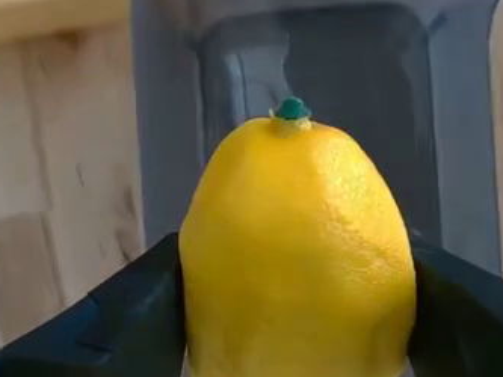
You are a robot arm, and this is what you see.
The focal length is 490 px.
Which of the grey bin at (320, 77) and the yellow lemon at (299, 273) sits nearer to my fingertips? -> The yellow lemon
